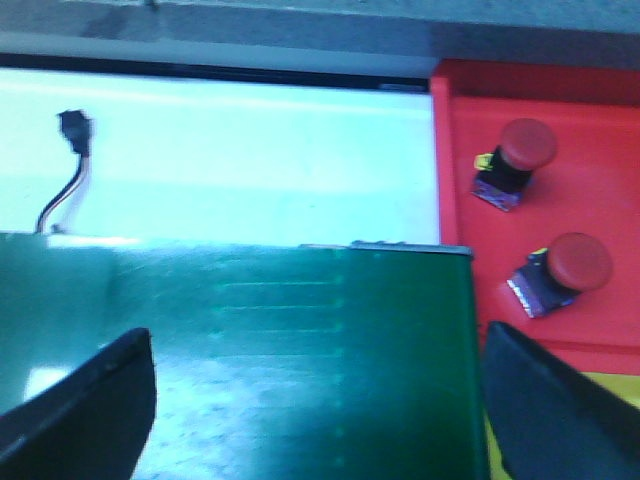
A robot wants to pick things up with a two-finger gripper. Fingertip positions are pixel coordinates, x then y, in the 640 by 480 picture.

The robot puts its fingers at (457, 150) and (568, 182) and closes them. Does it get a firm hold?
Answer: Yes

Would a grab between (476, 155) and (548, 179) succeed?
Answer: Yes

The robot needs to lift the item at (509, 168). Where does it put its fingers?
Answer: [[477, 141], [549, 186]]

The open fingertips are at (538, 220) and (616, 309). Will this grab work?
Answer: Yes

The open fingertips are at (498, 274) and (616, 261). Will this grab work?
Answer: Yes

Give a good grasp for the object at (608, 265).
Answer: [[529, 237], [589, 313]]

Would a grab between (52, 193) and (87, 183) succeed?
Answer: No

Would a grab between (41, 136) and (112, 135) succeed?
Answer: Yes

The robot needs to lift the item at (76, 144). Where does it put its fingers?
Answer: [[35, 134], [118, 140]]

